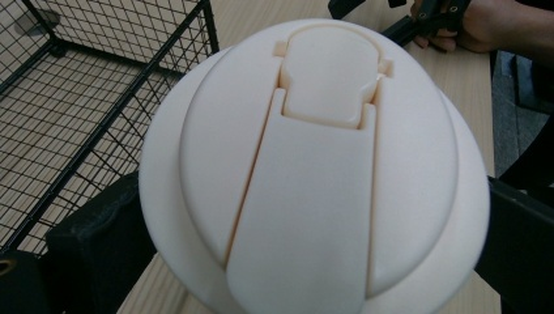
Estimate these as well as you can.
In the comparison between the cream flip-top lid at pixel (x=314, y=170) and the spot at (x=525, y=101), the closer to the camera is the cream flip-top lid at pixel (x=314, y=170).
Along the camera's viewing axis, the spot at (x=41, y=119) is 27.1 centimeters out.
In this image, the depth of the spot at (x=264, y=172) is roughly 5.4 centimeters.
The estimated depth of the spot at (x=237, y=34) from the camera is 33.6 centimeters.
